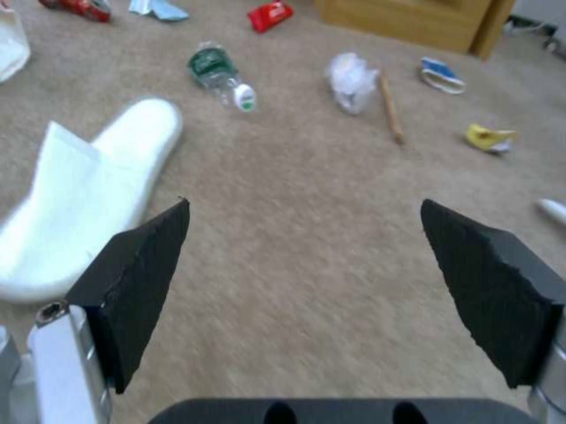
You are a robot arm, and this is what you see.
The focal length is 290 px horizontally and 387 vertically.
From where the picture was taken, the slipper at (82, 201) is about 27.0 centimeters away.
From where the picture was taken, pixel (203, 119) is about 44.6 centimeters away.
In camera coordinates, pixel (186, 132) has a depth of 41.7 centimeters.
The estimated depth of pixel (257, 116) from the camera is 48.5 centimeters.
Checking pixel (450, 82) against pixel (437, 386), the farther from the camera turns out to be pixel (450, 82).
